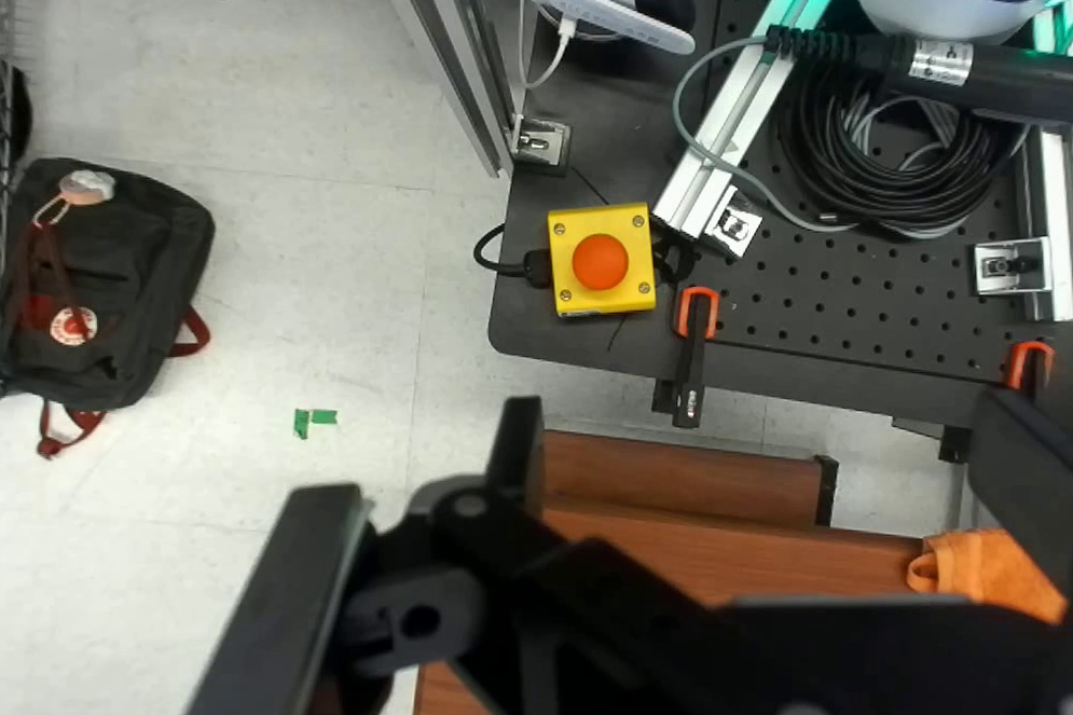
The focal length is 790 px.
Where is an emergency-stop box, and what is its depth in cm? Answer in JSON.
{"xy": [602, 259], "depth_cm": 53.9}
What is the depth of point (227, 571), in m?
1.386
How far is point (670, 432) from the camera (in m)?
1.396
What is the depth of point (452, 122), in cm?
136.1
